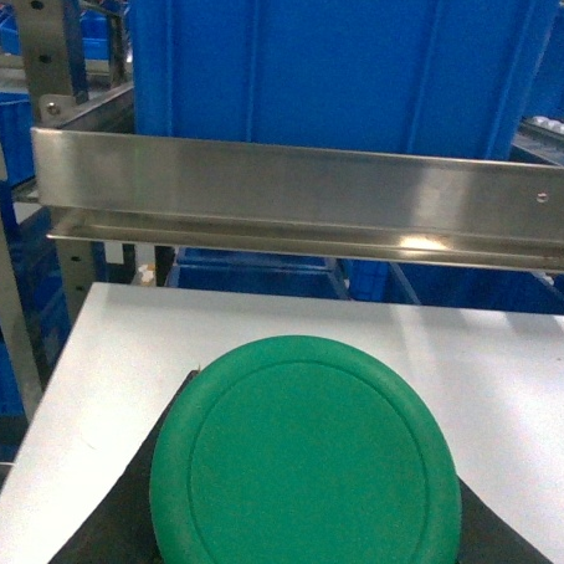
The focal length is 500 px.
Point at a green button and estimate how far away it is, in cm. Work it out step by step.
Pixel: (300, 452)
Endpoints: (155, 450), (449, 450)
Size in pixels = 449 - 155 = 294 px
Physical size ~ 3.8 cm
Depth = focal length * physical size / size in pixels = 500 * 3.8 / 294 = 6.5 cm
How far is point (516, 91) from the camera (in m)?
0.399
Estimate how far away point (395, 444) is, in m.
0.065
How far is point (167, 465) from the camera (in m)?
0.063
